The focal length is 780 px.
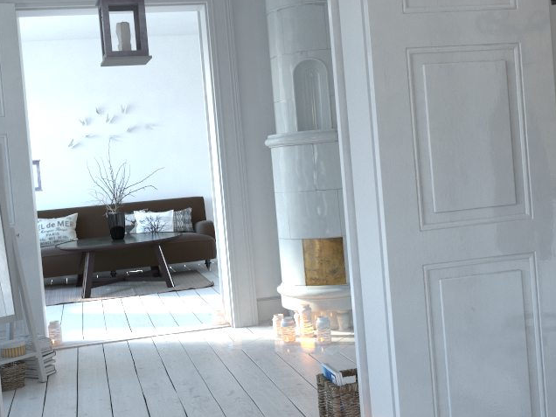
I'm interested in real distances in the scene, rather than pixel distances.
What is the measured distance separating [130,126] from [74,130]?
66 centimetres

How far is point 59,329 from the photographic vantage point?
17.7ft

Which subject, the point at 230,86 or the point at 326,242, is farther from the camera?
the point at 230,86

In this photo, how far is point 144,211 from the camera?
8.92 m

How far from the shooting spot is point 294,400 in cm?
376

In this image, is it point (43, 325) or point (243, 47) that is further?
point (243, 47)

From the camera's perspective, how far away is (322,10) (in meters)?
5.10

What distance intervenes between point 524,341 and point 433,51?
3.41 feet

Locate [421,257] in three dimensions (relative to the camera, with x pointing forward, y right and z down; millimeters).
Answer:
(2576, 476, 162)

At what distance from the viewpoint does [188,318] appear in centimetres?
606

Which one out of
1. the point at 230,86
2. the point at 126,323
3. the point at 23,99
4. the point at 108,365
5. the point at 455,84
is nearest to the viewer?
the point at 455,84

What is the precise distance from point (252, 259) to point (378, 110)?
3.17m

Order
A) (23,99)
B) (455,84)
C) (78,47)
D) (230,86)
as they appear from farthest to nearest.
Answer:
(78,47)
(230,86)
(23,99)
(455,84)

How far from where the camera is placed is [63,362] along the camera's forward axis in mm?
4942

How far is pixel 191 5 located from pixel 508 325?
143 inches

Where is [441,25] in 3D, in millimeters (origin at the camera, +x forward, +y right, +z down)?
(2565, 541, -607)

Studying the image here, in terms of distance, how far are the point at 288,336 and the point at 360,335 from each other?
2.02 meters

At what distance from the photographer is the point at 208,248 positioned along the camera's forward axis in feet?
28.2

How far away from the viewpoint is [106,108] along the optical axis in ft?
30.2

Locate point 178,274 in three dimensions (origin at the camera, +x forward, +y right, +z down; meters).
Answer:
(8.65, -1.11, 0.74)

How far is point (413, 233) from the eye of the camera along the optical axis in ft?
8.42

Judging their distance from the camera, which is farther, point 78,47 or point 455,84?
point 78,47

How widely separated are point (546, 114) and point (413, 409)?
1.10 m
